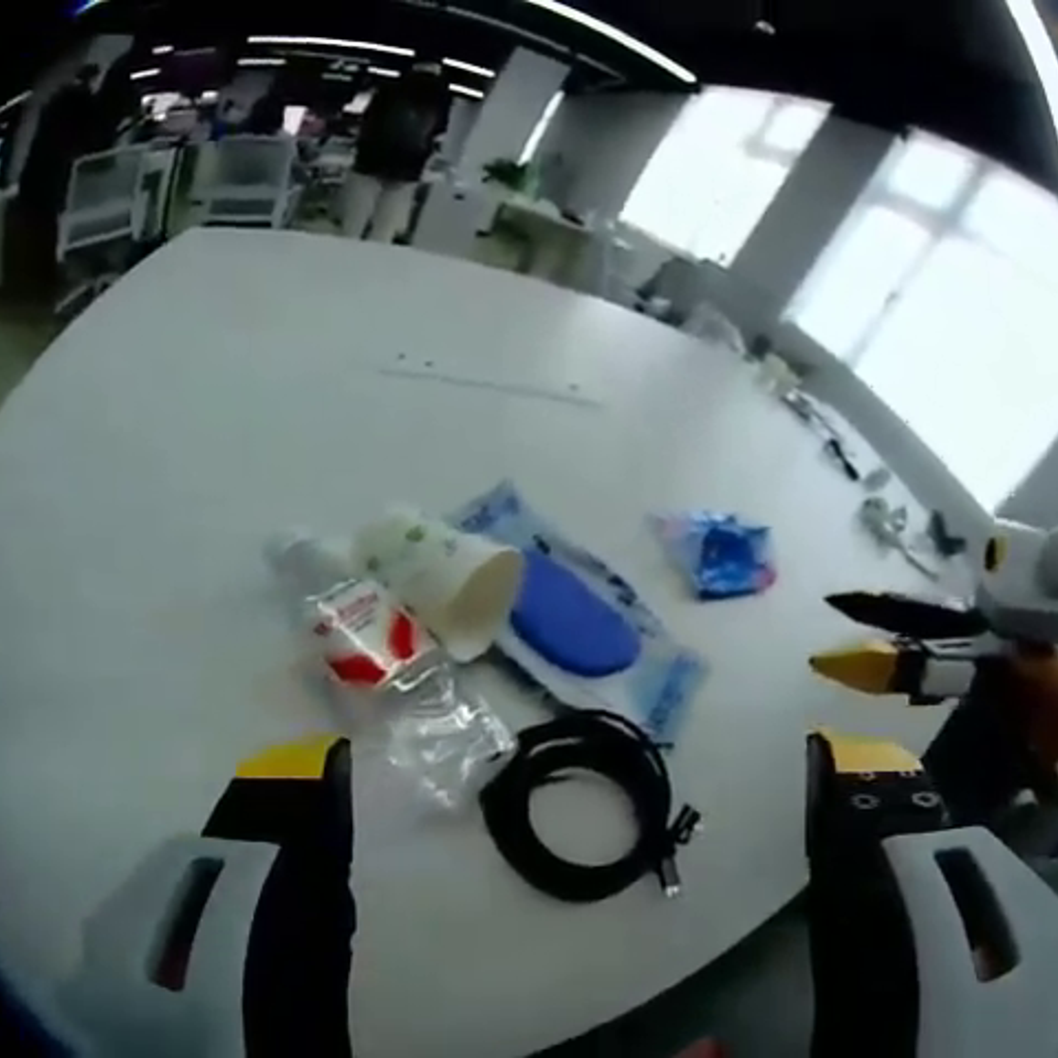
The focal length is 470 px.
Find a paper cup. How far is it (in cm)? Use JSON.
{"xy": [457, 578], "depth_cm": 22.3}
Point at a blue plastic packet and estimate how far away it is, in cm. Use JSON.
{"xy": [721, 552], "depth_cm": 45.6}
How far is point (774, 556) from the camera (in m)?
0.535
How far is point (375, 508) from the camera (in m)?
0.320
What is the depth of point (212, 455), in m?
0.278
